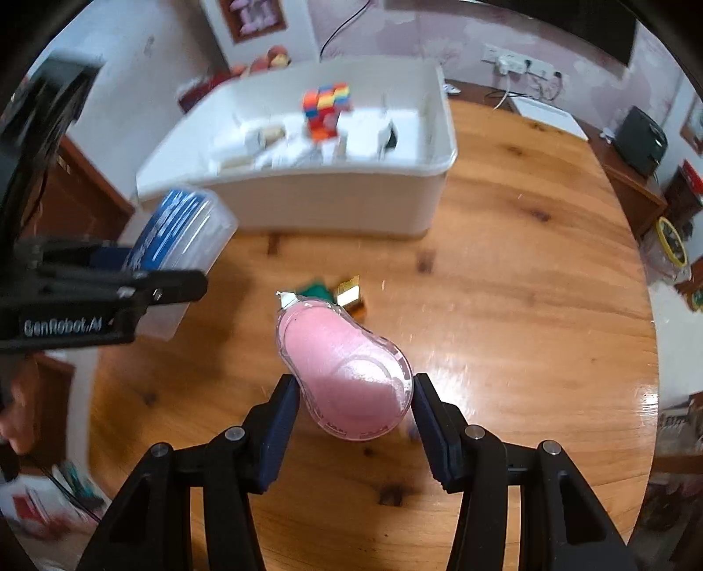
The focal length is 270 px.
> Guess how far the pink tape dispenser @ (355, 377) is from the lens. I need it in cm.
approximately 10.5 cm
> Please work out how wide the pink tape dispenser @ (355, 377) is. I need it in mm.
approximately 40 mm
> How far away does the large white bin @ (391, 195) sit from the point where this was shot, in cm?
approximately 16.0 cm
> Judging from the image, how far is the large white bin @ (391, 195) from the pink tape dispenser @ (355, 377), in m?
approximately 0.116 m
